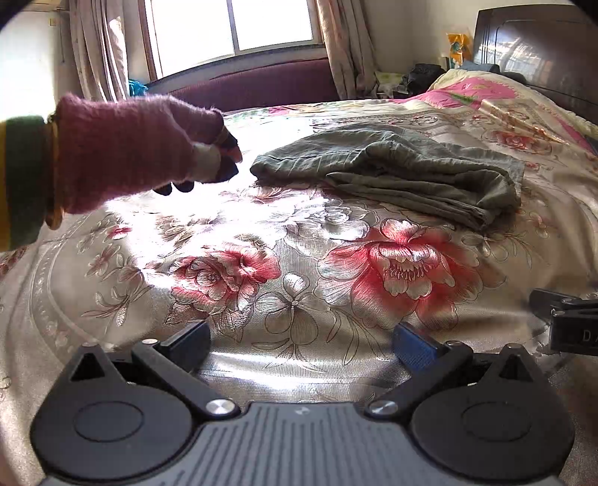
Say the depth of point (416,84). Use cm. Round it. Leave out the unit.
112
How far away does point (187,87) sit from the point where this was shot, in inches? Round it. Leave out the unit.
59
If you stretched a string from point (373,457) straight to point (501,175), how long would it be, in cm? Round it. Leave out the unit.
25
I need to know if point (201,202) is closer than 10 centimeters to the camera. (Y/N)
N
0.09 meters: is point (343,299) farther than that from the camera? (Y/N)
Y
